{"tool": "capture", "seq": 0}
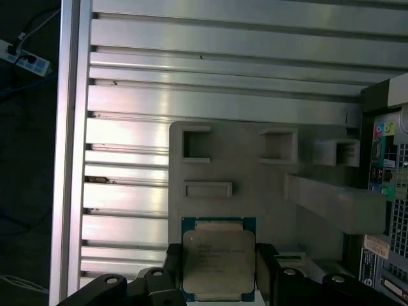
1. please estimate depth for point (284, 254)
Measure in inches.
11.3
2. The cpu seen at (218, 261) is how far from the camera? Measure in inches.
5.8
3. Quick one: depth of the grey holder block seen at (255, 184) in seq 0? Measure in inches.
12.0
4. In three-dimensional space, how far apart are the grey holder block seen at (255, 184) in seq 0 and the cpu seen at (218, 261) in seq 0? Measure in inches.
6.7
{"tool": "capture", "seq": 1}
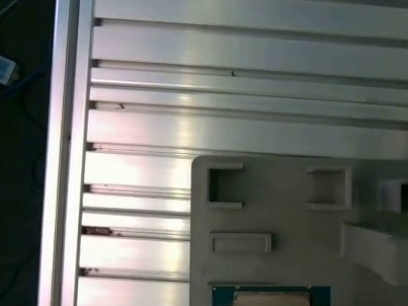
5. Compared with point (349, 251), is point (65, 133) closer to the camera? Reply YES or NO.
NO
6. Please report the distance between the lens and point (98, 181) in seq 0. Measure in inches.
12.3
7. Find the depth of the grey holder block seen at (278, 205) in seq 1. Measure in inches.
14.5
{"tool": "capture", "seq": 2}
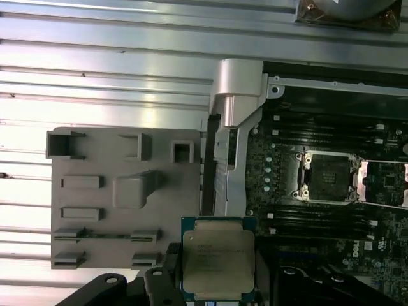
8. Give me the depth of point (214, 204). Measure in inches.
14.0
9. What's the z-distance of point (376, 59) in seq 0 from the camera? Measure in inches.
12.3
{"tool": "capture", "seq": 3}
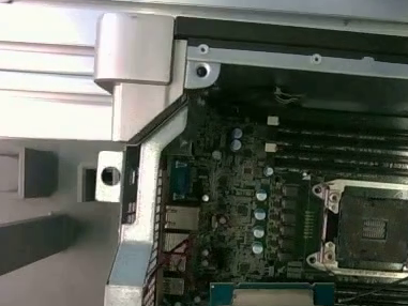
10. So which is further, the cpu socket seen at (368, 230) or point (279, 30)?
cpu socket seen at (368, 230)
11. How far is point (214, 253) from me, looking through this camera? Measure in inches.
13.1
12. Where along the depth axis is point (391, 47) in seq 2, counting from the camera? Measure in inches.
15.4
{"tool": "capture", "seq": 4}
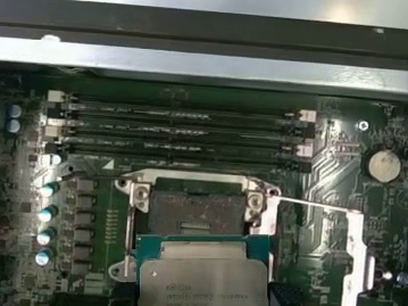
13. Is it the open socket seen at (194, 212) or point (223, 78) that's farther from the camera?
open socket seen at (194, 212)
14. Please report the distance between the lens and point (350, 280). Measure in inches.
9.7
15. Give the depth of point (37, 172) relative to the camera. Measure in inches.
10.8
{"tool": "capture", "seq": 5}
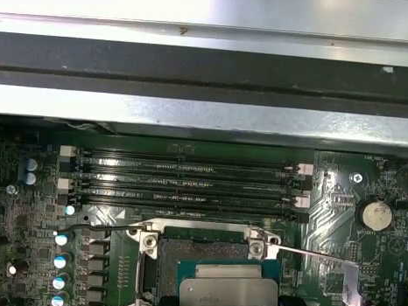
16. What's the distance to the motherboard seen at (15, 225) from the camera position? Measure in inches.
9.0
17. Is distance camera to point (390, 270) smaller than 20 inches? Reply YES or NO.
YES
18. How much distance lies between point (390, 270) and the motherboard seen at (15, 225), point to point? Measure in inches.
10.1
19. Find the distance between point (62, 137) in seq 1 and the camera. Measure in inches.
15.6
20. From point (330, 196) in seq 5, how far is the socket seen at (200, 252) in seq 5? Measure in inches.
3.7
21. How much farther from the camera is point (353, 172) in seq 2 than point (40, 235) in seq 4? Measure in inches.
3.7
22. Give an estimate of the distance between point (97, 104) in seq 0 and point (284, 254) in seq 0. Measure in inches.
11.2
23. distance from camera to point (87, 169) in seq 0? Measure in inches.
12.2
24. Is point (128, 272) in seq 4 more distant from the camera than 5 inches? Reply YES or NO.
YES
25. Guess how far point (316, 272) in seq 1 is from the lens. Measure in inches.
14.2
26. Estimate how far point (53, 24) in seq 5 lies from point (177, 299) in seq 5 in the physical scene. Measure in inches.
8.5
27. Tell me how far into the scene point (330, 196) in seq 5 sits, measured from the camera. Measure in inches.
9.1
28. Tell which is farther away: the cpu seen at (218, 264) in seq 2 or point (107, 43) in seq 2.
point (107, 43) in seq 2
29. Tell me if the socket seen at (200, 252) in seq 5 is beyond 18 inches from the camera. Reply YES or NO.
NO
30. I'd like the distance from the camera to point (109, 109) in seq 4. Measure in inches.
10.8
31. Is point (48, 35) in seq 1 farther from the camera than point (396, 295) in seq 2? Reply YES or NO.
YES
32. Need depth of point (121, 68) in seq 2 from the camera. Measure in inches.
14.9
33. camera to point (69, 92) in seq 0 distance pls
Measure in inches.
11.9
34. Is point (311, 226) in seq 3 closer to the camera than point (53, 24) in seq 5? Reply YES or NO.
NO
